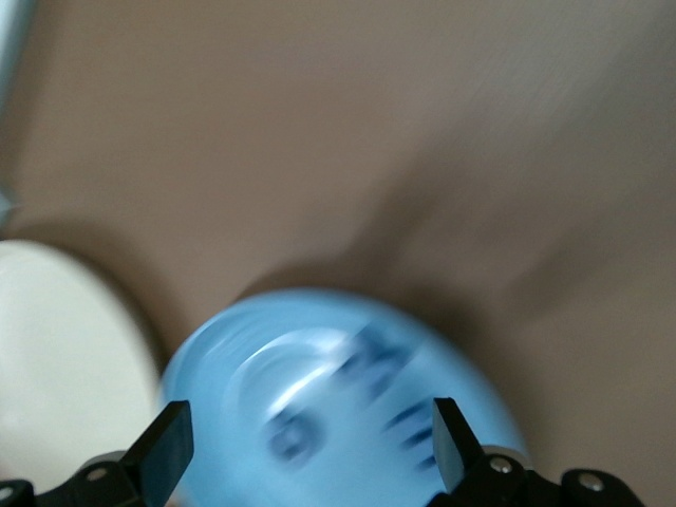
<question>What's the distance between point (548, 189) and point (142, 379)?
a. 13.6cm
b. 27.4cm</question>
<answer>b. 27.4cm</answer>
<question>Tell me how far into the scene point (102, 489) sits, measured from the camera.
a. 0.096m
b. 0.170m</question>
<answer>a. 0.096m</answer>
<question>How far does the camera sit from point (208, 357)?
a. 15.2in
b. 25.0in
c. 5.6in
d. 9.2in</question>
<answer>d. 9.2in</answer>
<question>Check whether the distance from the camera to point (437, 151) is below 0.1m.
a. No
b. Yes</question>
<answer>a. No</answer>
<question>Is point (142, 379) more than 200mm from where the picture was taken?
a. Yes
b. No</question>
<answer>a. Yes</answer>
